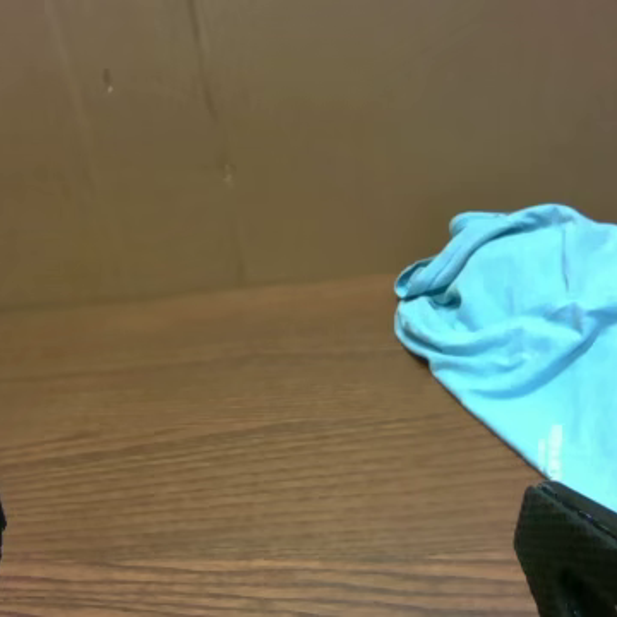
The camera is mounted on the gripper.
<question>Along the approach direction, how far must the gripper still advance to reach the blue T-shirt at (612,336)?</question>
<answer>25.3 cm.</answer>
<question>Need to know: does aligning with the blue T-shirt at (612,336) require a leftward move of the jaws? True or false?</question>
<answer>False.</answer>
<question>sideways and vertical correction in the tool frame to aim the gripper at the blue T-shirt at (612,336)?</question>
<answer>Right 23.1 cm, then down 9.8 cm.</answer>
